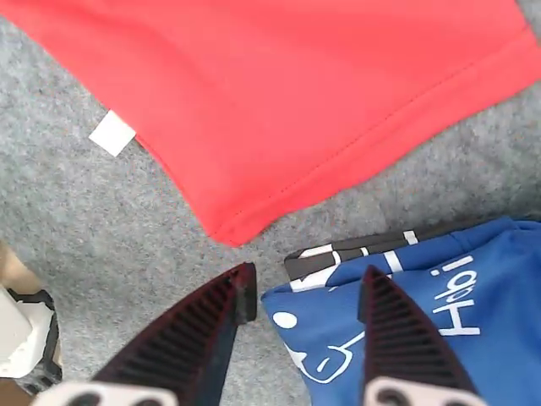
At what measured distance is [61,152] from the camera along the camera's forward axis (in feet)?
0.63

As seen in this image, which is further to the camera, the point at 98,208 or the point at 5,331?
the point at 5,331

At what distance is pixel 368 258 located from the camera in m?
0.18

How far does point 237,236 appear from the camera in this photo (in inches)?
8.04

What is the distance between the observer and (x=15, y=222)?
214 millimetres

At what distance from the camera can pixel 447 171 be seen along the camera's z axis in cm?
17.9

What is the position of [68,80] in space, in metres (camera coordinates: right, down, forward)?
(-0.097, -0.056, 0.176)

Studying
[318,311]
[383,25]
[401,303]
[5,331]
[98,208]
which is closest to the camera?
[401,303]

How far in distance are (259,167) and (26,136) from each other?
0.12 m

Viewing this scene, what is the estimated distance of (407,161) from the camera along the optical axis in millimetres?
178

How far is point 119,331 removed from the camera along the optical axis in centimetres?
24.3

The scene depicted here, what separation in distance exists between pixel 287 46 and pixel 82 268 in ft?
0.56

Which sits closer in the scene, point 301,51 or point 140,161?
point 301,51

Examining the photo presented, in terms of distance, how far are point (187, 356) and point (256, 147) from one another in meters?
0.12

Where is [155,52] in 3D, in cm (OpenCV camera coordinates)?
(-5.4, -6.6, 16.7)

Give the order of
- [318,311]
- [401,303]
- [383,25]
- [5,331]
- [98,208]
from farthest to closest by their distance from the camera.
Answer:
[5,331] → [98,208] → [318,311] → [383,25] → [401,303]

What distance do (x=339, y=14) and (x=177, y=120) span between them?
8.5 centimetres

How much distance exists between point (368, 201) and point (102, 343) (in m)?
0.20

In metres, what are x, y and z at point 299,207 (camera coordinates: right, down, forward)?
(0.011, 0.002, 0.195)

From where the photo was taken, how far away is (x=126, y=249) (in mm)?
215

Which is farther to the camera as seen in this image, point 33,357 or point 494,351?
point 33,357

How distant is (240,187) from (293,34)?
75mm

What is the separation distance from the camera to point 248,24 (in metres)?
0.16
